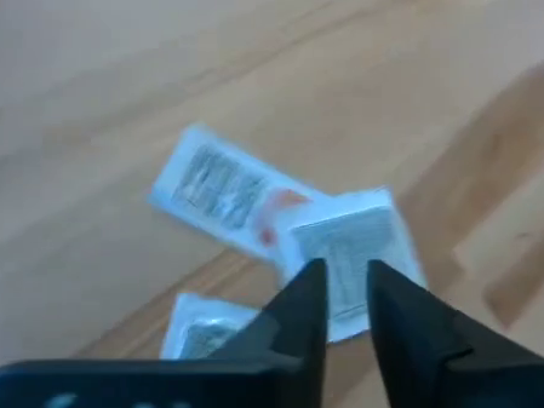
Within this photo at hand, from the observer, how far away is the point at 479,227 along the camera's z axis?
0.184 metres

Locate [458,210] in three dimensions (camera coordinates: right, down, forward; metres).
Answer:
(0.091, 0.003, 0.182)

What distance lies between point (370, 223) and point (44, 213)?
118 mm

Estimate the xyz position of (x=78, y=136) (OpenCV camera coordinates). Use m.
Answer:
(-0.066, -0.023, 0.142)

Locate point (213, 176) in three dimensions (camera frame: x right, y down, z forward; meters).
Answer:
(-0.021, -0.010, 0.152)

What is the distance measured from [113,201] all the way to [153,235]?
1.7 centimetres

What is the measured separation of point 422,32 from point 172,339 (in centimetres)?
19.3

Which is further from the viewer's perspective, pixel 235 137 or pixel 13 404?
pixel 235 137

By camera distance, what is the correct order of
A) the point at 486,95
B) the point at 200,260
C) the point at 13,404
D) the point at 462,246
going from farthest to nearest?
the point at 486,95, the point at 462,246, the point at 200,260, the point at 13,404

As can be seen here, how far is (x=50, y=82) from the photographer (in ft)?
0.474

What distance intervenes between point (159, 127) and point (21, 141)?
0.043 m

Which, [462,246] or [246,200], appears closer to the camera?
[246,200]

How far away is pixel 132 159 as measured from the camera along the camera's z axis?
0.145 metres

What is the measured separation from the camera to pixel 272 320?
6.8 cm

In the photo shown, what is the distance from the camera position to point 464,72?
0.681ft

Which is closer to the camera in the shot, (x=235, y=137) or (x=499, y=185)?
(x=235, y=137)

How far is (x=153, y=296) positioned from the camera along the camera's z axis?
13.6 centimetres

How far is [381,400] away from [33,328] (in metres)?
0.122

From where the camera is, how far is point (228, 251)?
146 millimetres

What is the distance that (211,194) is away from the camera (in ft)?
0.492

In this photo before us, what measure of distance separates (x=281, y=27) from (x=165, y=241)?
10.8cm

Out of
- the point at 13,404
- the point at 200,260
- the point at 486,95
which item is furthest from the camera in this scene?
the point at 486,95

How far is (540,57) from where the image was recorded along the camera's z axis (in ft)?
0.762
